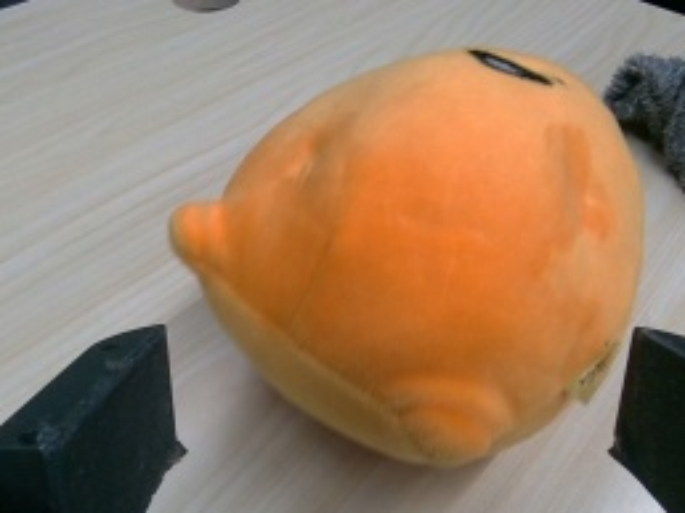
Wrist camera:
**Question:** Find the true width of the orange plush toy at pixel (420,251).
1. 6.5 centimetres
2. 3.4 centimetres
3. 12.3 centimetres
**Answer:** 3.

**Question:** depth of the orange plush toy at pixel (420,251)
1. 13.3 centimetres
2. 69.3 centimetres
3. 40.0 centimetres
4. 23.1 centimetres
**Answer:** 1.

